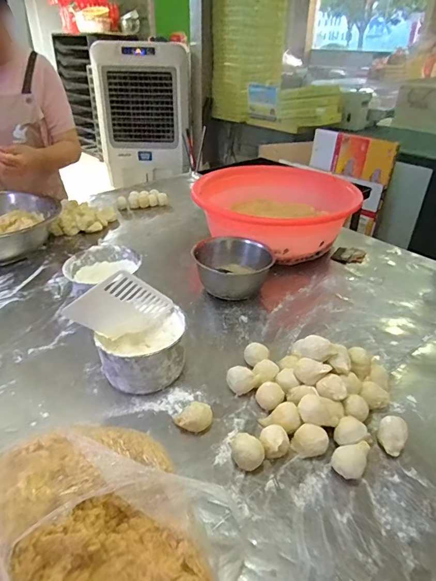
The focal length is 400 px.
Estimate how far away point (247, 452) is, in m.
0.520
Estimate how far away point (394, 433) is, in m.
0.533
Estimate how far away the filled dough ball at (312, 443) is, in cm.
55.1
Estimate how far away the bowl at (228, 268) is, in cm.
87.3
